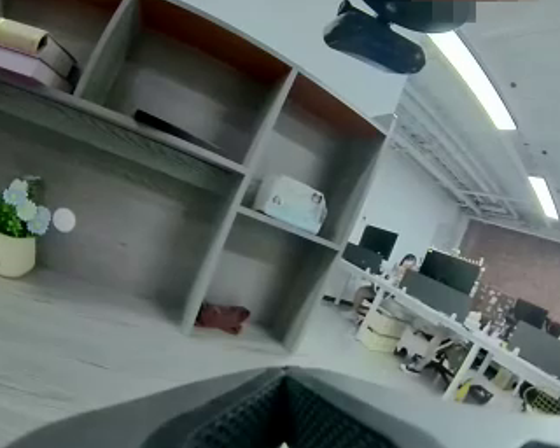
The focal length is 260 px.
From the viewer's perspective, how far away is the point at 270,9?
1.668ft

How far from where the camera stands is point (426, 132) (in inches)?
136.97

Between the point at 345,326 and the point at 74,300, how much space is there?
320.5 cm

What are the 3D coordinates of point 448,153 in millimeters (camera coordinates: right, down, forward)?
(2621, -1141, 3677)

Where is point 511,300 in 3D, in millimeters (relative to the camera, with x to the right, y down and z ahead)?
(2070, 644, 1843)

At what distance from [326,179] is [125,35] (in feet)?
1.685

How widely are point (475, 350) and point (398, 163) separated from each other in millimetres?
3215

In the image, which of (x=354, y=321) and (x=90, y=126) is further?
(x=354, y=321)

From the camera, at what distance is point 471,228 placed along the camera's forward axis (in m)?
5.123

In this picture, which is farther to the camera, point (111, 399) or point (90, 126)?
point (90, 126)

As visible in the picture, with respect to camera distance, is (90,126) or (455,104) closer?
(90,126)

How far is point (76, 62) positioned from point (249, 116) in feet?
1.189

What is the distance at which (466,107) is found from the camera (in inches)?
97.40

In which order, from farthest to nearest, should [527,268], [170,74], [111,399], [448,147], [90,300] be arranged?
[527,268] → [448,147] → [170,74] → [90,300] → [111,399]

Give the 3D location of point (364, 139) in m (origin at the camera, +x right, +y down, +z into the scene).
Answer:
(0.198, -0.201, 0.594)

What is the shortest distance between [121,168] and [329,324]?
118.78 inches

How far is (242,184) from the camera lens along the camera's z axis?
1.452ft

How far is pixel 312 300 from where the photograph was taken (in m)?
0.573

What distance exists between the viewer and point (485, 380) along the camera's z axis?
2.840 meters

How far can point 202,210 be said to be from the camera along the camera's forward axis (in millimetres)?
548

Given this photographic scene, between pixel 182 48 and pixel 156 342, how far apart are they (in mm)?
559

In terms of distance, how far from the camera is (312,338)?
2450mm

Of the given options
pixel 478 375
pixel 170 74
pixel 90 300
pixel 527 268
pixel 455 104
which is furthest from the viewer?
pixel 527 268
